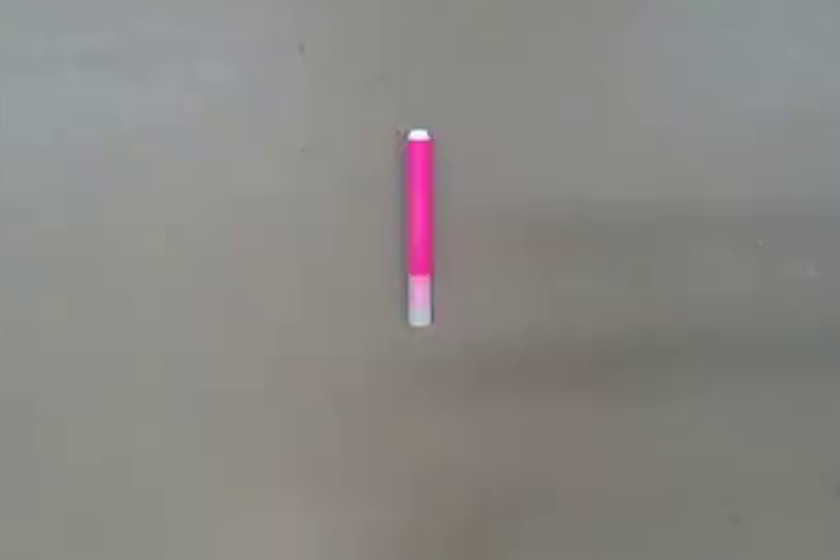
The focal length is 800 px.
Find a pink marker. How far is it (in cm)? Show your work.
Location: (420, 201)
Opposite edges: (421, 129), (421, 325)
Size in the image = 325 − 129 = 196 px
Real size ≈ 13.3 cm
Depth = focal length × real size / size in the image = 800 × 13.3 / 196 = 54.3 cm
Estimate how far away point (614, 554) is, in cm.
61.4
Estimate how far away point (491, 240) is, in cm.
55.2
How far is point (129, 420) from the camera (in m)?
0.577
